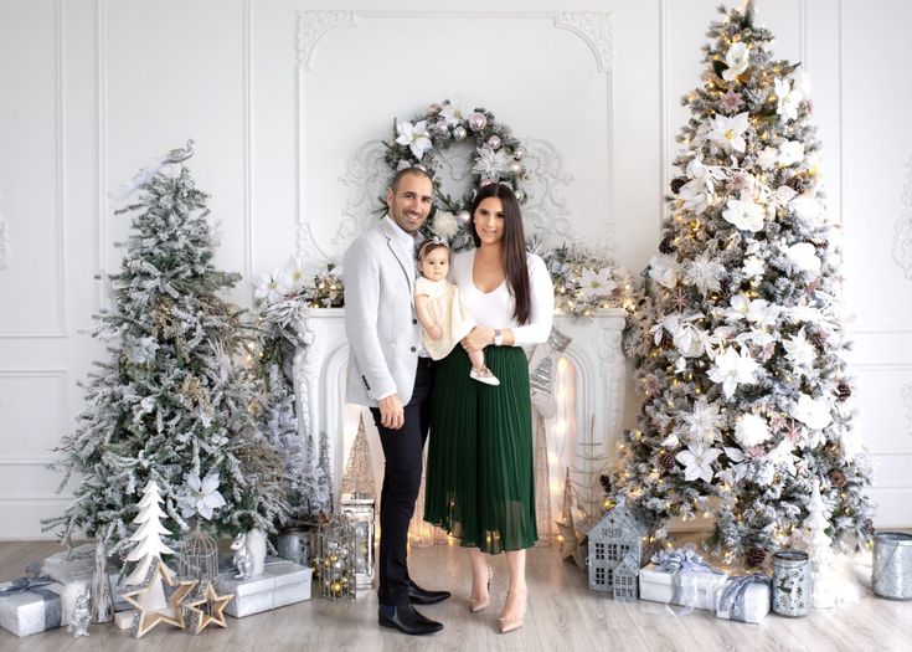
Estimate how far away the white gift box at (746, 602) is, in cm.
337.7
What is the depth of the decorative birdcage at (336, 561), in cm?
372.3
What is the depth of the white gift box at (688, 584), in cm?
354.7
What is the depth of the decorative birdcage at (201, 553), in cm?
352.3
